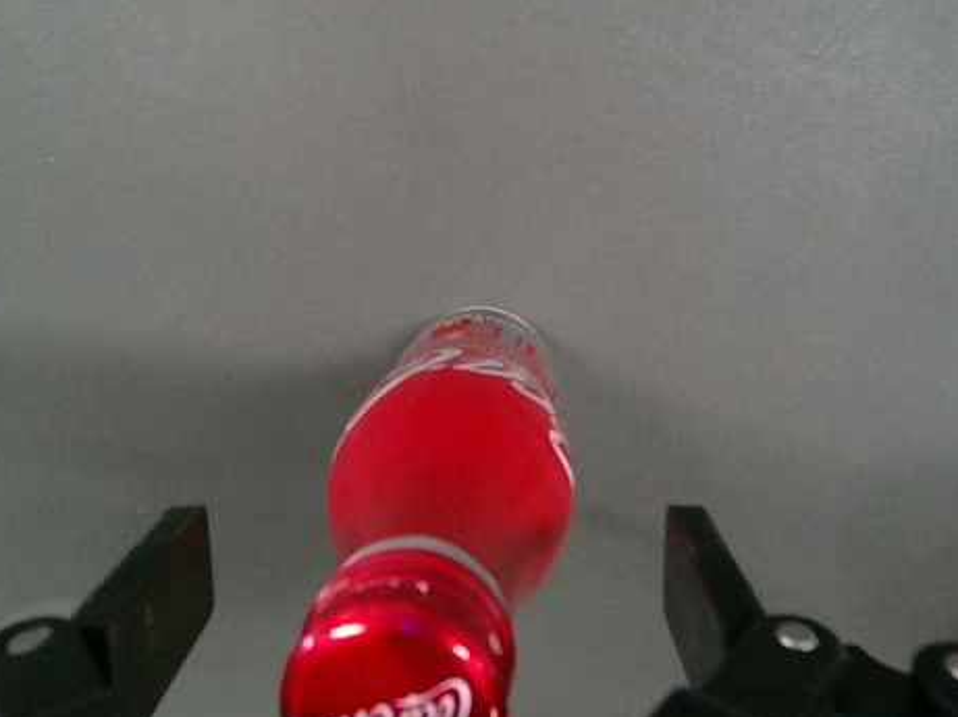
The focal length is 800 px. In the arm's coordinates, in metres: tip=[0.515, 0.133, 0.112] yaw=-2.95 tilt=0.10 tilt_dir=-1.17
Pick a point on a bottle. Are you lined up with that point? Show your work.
Bottle: at (449, 485)
Going straight down, the gripper lands at: (429, 523)
Gap right in the image ≈ 0.005 m
Gap up in the image ≈ 0.010 m
Image right, in the arm's axes = (cos(yaw), sin(yaw)) = (cos(-2.95), sin(-2.95)) = (-0.982, -0.190)
Image up, in the arm's axes = (-sin(yaw), cos(yaw)) = (0.190, -0.982)
Move = gap right · image right + gap up · image up = 0.005 · (-0.982, -0.190) + 0.010 · (0.190, -0.982) = (-0.003, -0.011) m
Target = tip + move = (0.515, 0.133) + (-0.003, -0.011) = (0.512, 0.122) m
Distance to move = √((-0.003)² + (-0.011)²) = 0.011 m
Lined up (within 0.02 m)? 0.011 < 0.02, so yes
